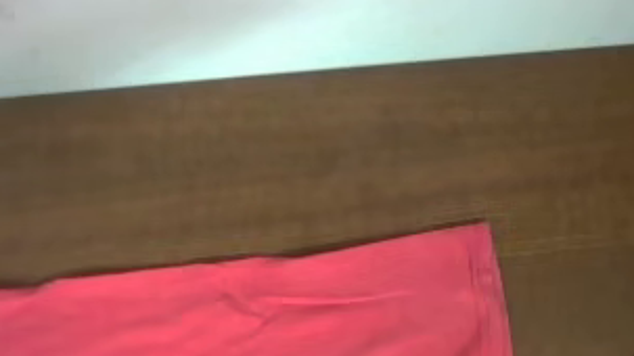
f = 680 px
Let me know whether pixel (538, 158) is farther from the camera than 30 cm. Yep.
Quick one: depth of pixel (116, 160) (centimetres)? Roughly 48.7 cm.
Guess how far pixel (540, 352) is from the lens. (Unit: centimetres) Roughly 40.2 cm.
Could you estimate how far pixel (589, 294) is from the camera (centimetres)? Roughly 41.1 cm.
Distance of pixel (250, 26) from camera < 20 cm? Nope.
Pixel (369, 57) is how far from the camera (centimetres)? Roughly 48.1 cm.
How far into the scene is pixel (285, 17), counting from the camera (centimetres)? Roughly 43.5 cm.
